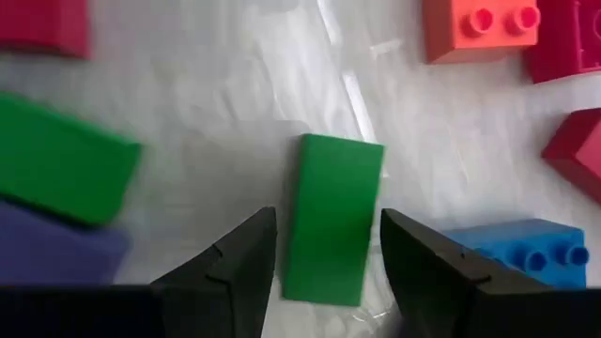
**For a person facing the camera, which one is on their left, the short green brick at pixel 331,216 or the blue brick at pixel 512,249?
A. the blue brick
B. the short green brick**
A

**Which piece, left or right, would the blue brick at pixel 512,249 land in if the picture were sliced top to bottom at a point between the blue brick at pixel 512,249 and the short green brick at pixel 331,216?
A. left
B. right**
B

